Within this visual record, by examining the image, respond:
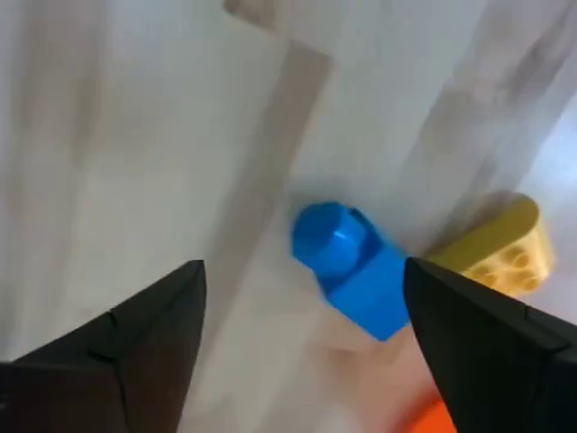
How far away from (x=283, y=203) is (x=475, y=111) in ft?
0.286

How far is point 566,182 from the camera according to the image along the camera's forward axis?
18.6 cm

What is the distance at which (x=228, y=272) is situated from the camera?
0.173 meters

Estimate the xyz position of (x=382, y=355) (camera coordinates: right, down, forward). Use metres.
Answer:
(0.051, 0.076, 0.215)

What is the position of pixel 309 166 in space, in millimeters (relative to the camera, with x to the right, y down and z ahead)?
(8, -20, 158)

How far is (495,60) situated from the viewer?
0.153m

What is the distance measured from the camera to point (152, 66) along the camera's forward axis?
13.0 cm

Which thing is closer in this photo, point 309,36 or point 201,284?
point 201,284

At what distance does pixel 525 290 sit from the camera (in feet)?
0.596

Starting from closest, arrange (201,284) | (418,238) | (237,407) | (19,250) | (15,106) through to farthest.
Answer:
(201,284) → (15,106) → (19,250) → (418,238) → (237,407)

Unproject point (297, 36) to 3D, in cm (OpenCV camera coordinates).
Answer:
(0.3, -6.2, 13.5)

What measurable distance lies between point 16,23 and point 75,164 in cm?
4.7

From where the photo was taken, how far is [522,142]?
6.77 inches

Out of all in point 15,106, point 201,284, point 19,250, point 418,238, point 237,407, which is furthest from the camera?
point 237,407

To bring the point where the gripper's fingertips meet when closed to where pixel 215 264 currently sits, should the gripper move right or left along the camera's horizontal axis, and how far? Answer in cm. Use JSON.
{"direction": "left", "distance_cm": 3.9}

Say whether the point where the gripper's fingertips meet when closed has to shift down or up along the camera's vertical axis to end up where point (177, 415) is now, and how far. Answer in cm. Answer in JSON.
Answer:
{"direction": "down", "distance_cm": 2.5}

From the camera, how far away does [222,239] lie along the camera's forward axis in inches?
6.51

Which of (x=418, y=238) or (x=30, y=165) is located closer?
(x=30, y=165)

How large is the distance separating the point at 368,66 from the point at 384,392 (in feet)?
0.594

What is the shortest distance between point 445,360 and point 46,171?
0.142 metres

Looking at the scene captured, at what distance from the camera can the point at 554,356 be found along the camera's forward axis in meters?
0.059

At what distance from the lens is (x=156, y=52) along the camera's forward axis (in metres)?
0.129

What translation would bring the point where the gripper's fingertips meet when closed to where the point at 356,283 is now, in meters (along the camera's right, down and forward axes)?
(0.019, 0.007, 0.039)

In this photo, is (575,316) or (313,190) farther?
(575,316)

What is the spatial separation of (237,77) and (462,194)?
11.1cm

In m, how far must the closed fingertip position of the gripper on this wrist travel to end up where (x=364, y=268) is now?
0.043

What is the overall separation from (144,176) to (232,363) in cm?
10.6
